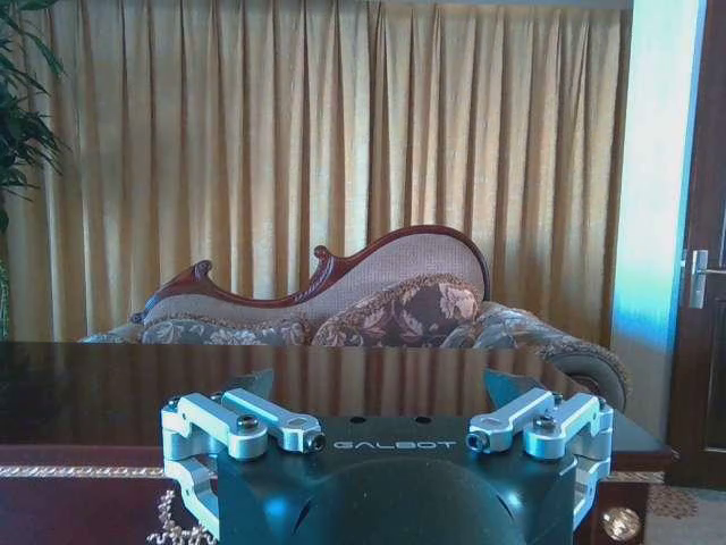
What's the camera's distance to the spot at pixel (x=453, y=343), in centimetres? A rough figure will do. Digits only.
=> 155
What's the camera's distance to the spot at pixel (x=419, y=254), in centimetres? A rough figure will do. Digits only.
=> 209
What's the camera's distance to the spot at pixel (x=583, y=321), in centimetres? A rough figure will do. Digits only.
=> 278
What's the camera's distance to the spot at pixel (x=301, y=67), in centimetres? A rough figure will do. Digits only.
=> 255
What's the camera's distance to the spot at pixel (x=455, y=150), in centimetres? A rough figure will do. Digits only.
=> 266
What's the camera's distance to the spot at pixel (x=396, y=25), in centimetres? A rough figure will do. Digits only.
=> 256
